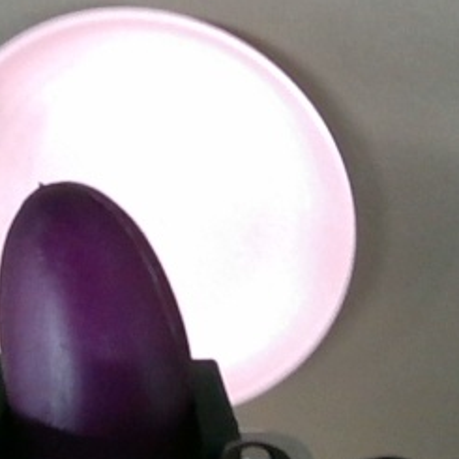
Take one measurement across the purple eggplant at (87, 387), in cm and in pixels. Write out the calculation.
Real size ≈ 3.4 cm
Edge pixels: (5, 391), (191, 383)
Size in the image = √((191 - 5)² + (391 - 383)²) = 186 px
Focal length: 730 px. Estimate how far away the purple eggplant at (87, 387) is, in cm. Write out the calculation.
Distance from the camera = focal length × real size / size in the image = 730 × 3.4 / 186 = 13.3 cm
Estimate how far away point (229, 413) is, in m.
0.134
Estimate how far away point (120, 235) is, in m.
0.137
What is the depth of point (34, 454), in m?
0.128
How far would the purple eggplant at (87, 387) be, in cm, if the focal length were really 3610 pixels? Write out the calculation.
Distance from the camera = focal length × real size / size in the image = 3610 × 3.4 / 186 = 66.0 cm
